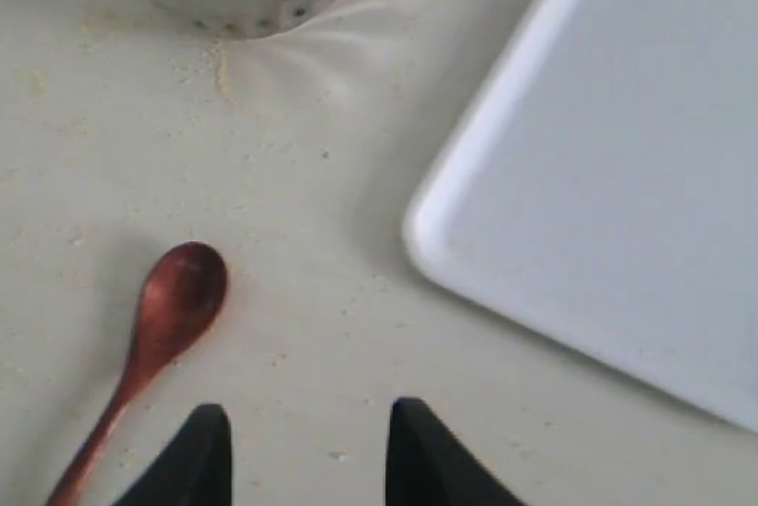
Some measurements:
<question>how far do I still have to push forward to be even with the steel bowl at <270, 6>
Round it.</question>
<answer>11 inches.</answer>
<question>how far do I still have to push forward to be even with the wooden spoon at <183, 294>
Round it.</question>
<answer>8 inches.</answer>
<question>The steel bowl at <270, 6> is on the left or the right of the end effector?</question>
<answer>Left.</answer>
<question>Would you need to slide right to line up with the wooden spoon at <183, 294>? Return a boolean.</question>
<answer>False</answer>
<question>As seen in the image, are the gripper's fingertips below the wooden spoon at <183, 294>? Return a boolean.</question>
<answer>True.</answer>
